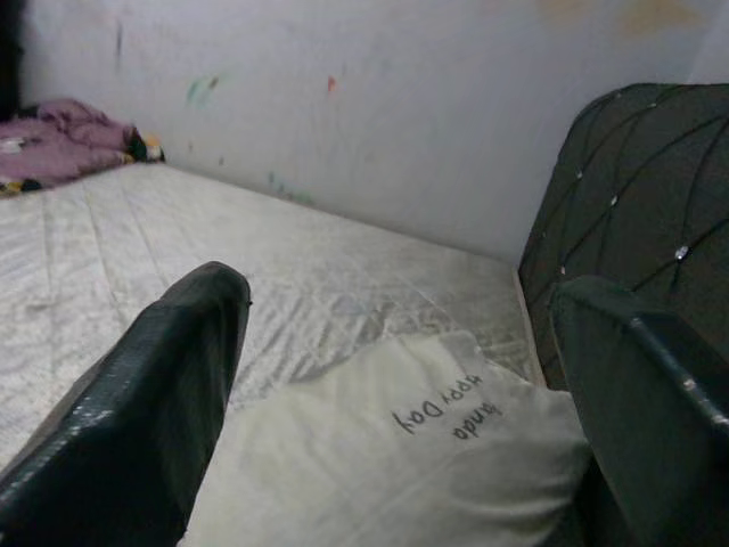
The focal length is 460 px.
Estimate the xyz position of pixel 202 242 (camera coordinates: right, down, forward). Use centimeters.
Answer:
(-38.4, -6.3, 110.2)

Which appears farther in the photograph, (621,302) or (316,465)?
(316,465)

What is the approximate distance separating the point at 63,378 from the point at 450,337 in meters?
0.531

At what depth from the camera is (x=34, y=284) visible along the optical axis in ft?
2.671

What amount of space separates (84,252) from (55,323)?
0.850ft

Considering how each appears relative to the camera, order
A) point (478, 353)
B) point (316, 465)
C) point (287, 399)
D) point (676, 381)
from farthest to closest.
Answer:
point (478, 353)
point (287, 399)
point (316, 465)
point (676, 381)

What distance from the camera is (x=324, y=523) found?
1.145 ft

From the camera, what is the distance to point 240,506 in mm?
356

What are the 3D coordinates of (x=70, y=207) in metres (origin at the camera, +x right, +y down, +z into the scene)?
(-0.710, -0.147, 1.120)

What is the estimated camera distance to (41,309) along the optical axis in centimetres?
75.7

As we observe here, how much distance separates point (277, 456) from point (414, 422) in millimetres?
139

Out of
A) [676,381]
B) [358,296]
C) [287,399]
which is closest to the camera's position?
[676,381]

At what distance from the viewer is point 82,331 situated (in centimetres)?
72.7

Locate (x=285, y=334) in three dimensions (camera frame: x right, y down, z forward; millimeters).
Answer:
(-141, 118, 832)

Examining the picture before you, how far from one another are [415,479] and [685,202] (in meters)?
0.461

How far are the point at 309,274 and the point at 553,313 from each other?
38.31 inches

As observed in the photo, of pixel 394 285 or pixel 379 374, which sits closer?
pixel 379 374

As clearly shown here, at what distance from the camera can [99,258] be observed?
0.939m

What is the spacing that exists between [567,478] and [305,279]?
0.671m

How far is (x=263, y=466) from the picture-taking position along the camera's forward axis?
0.394m

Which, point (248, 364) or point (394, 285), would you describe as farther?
point (394, 285)

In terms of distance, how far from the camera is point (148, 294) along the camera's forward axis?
2.814 feet

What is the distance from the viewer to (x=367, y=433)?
438mm
